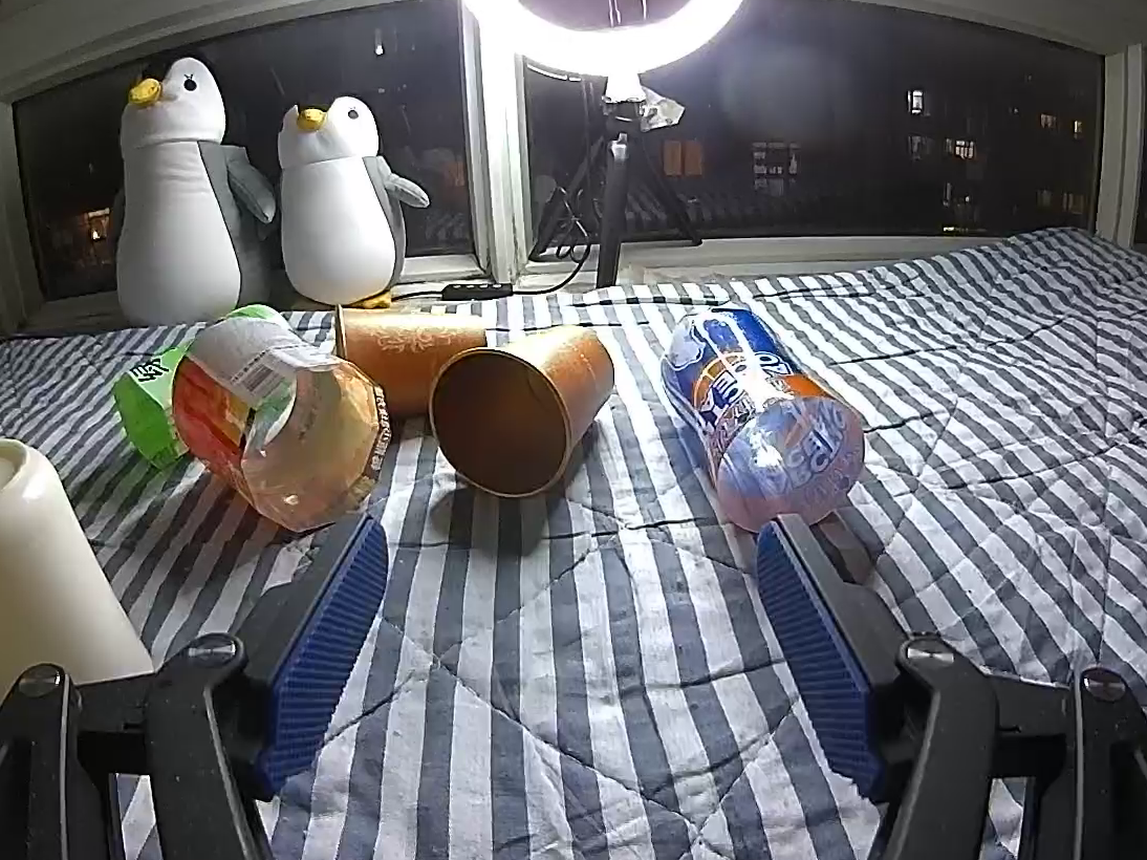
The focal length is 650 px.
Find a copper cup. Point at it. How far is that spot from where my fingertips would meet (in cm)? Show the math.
Where the fingertips would meet: pixel (575, 531), depth ≈ 12.9 cm
Copper cup: pixel (399, 351), depth ≈ 34.5 cm
Ahead = object depth − fingertip depth = 34.5 − 12.9 = 21.6 cm
Right of the fingertips ≈ -9.4 cm
Down from the fingertips ≈ -3.7 cm
Straight-line distance = √(ahead² + right² + down²) = √(21.6² + (-9.4)² + (-3.7)²) = 23.8 cm
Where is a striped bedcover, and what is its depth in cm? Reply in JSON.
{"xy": [568, 773], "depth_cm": 16.0}
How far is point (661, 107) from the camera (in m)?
0.59
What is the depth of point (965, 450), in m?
0.30
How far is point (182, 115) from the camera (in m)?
0.51
